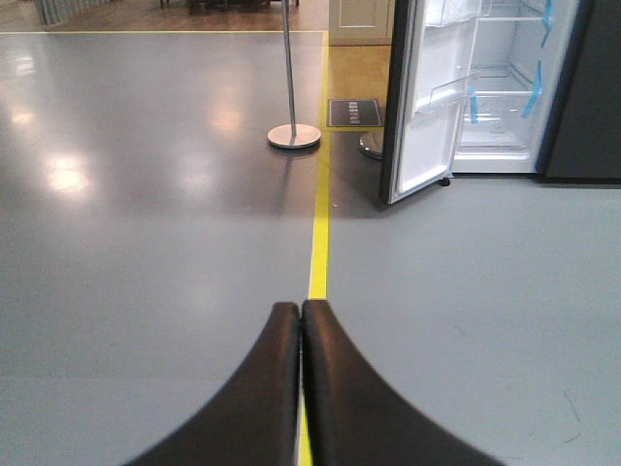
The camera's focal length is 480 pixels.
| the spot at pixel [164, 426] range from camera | 1.1 metres. |
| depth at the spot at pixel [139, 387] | 1.2 metres. |
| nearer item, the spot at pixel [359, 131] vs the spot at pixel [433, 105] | The spot at pixel [433, 105]. |
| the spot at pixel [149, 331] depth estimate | 1.4 metres. |
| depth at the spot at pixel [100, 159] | 2.4 metres. |
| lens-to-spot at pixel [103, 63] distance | 3.9 metres. |
